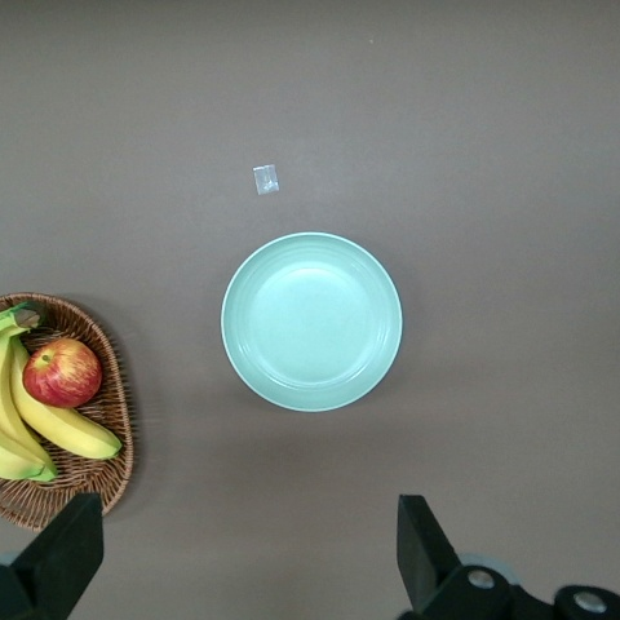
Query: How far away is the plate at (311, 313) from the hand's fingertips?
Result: Approximately 16 in.
